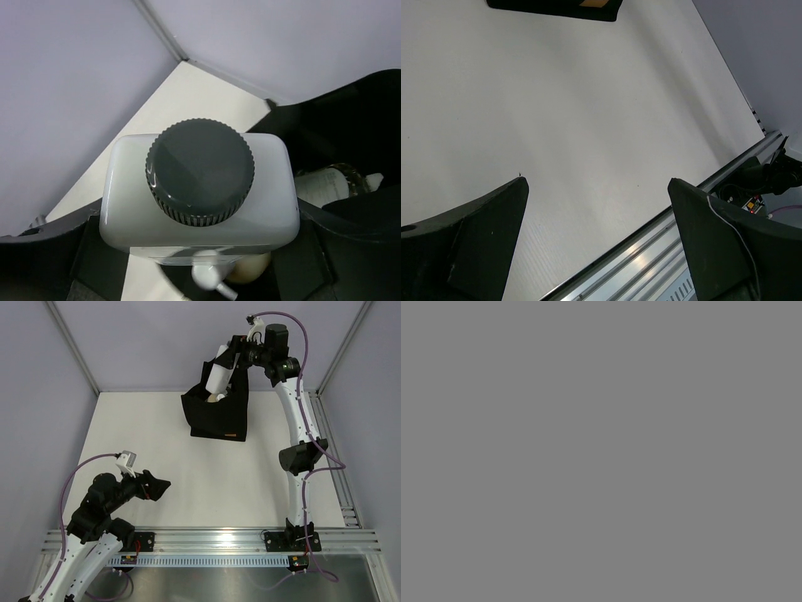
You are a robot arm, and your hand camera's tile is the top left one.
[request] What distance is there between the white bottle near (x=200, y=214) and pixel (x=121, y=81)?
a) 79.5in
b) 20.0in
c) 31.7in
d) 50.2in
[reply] c)
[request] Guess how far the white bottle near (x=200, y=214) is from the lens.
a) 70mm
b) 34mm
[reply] a)
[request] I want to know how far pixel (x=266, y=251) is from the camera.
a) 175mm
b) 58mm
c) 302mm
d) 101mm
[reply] d)
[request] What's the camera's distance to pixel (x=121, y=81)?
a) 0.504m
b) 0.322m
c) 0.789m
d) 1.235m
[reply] c)
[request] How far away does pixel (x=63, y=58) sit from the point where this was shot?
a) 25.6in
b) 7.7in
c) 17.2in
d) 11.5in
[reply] a)
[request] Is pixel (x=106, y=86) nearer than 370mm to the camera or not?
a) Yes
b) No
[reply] b)
